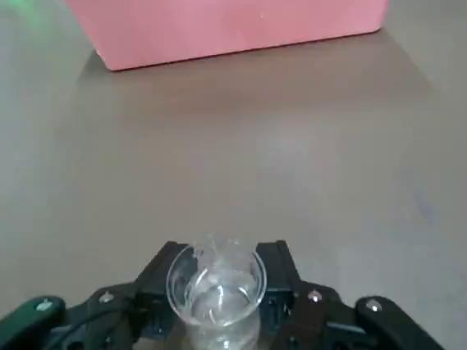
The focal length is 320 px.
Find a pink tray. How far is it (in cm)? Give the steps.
Location: (226, 15)
Edges: (74, 13), (384, 13)
Apparent span = 384 - 74 = 310 px
True span ≈ 30.1 cm
Depth = focal length · true span / apparent span = 320 · 30.1 / 310 = 31.1 cm
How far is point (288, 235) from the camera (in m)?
0.19
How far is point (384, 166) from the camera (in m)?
0.21
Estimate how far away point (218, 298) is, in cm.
12.3
